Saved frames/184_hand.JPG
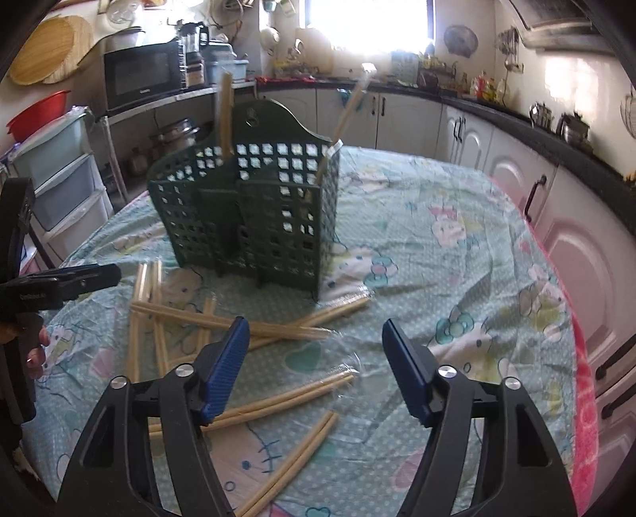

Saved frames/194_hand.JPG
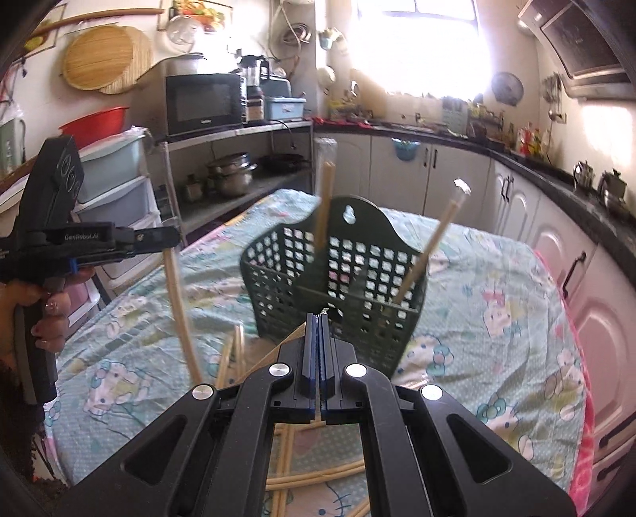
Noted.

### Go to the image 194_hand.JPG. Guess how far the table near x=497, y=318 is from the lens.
28.4 centimetres

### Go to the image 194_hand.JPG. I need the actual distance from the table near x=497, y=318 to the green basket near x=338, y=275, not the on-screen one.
25.7 centimetres

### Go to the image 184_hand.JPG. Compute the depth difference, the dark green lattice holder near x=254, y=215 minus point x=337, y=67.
-139.3 centimetres

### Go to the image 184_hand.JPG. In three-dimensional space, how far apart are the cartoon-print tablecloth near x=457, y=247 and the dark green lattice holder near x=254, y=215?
24.1 centimetres

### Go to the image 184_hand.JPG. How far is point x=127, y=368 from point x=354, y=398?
19.6 centimetres

